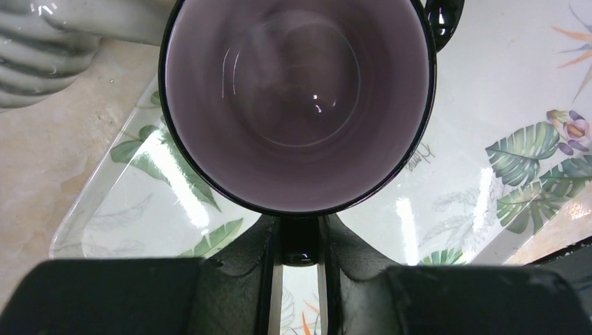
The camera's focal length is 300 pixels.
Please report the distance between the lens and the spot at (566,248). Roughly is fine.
about 12 inches
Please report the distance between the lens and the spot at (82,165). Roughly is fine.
about 7 inches
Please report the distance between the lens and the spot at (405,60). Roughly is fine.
about 4 inches
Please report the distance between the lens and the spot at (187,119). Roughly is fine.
about 4 inches
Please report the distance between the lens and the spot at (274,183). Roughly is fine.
about 4 inches
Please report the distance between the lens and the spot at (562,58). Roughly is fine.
about 9 inches
